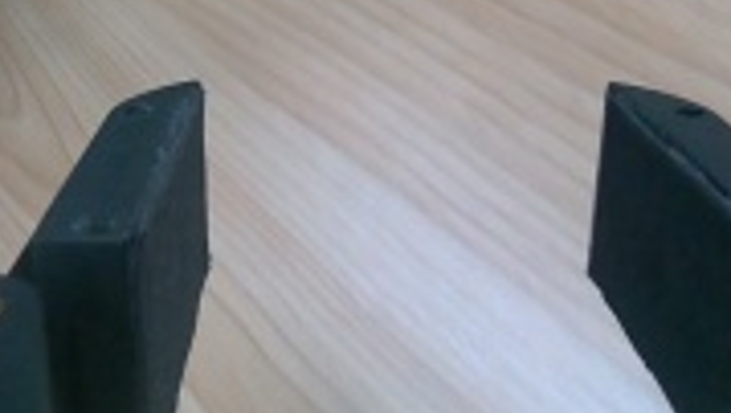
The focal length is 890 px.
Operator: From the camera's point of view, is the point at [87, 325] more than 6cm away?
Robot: Yes.
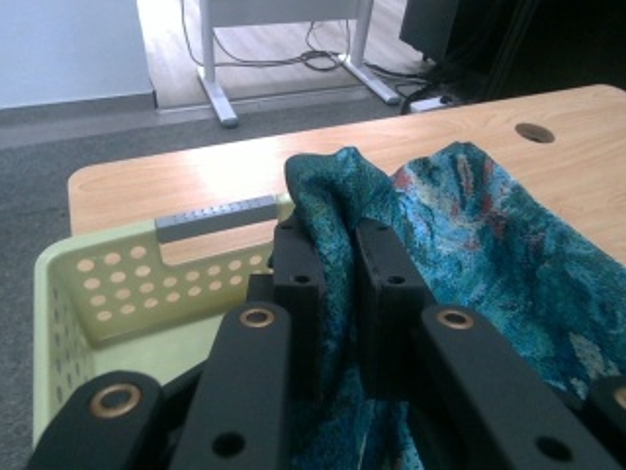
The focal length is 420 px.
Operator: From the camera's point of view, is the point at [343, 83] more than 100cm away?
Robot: Yes.
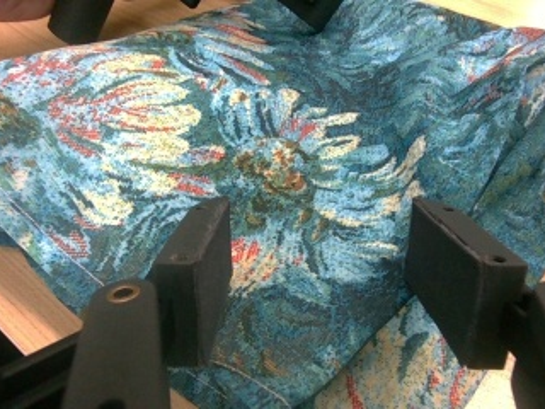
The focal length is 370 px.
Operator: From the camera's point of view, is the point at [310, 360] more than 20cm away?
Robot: No.
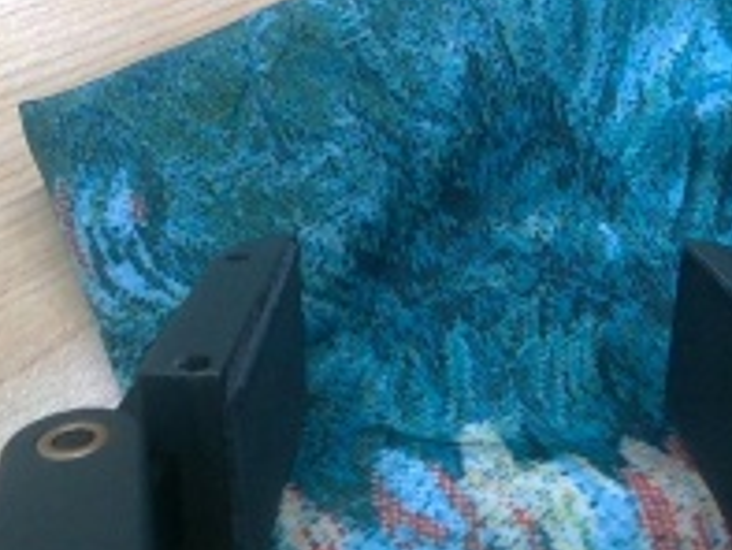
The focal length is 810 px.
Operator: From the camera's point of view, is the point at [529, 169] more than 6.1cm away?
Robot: Yes.
